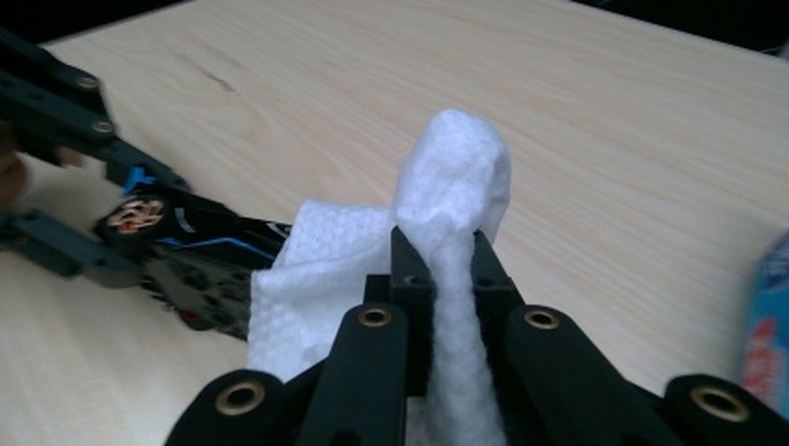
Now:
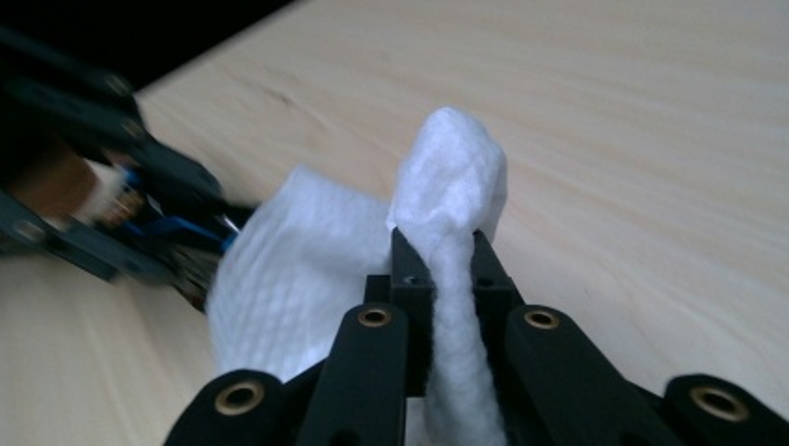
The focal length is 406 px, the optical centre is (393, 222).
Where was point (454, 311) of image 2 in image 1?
moved
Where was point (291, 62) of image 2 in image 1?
[234, 42]
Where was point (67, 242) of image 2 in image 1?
moved
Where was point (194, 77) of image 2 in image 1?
[117, 35]
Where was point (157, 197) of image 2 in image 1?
moved
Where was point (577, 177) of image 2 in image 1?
hidden
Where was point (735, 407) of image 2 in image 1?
on the gripper
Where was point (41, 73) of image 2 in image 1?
moved
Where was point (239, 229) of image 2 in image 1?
moved
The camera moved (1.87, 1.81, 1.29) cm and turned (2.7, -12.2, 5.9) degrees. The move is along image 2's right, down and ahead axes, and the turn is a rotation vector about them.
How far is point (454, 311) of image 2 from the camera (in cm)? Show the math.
In image 1: it moved, so can't triangulate
Depth by eye ~ 7.7 cm
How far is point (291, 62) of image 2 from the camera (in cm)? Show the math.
In image 1: (234, 42)
Lens distortion: small
With the camera's turn undone = (234, 42) rotated by (-2.7, 12.2, -5.9) degrees = (314, 86)
Disparity in y = 86 - 62 = 24 px
Pixels from centre = 86 - 222 = -136 px
Depth = (focal length * move down - pixels from centre * move ahead) / disparity = (406 * 1.81 - (-136) * 1.29) / 24 = (734.86 - (-175.44)) / 24 = 910.3 / 24 = 37.9 cm
